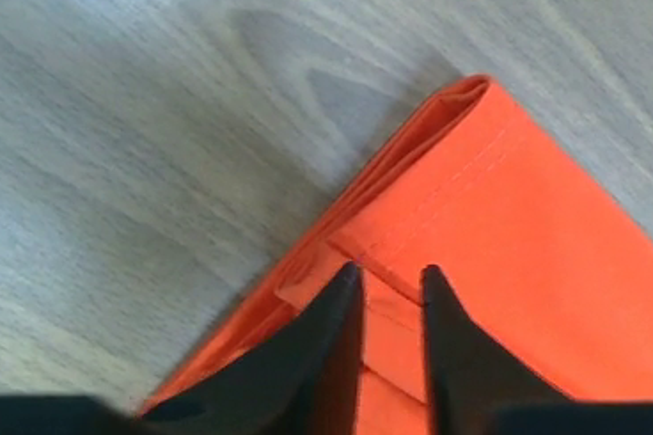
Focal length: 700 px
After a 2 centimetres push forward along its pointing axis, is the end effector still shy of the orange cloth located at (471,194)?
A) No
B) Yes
B
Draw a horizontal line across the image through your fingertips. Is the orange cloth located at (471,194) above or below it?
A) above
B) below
A
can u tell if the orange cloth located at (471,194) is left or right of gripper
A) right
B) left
A
